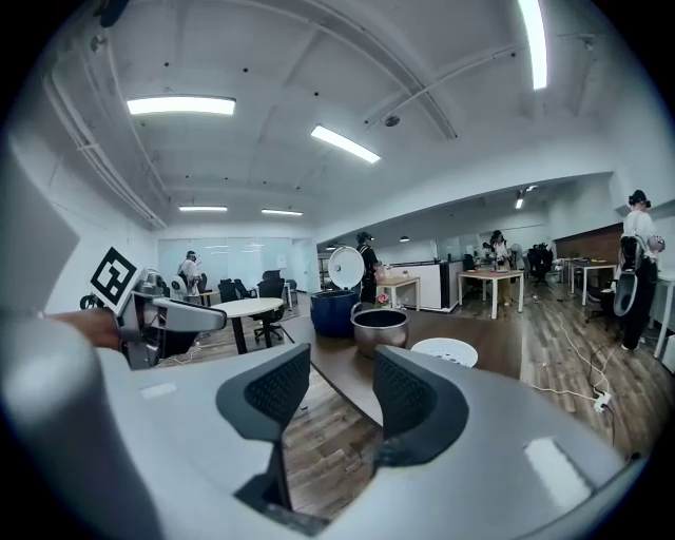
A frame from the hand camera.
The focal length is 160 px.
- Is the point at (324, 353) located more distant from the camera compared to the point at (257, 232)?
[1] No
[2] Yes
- [1]
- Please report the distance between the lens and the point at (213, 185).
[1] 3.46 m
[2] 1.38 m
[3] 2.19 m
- [1]
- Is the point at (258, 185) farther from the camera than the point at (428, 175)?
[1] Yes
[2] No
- [1]
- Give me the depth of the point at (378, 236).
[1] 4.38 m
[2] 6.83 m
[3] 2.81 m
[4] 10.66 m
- [2]
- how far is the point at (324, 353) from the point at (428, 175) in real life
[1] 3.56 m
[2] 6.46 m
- [1]
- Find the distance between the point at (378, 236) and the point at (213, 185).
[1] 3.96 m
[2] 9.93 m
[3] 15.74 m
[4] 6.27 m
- [4]
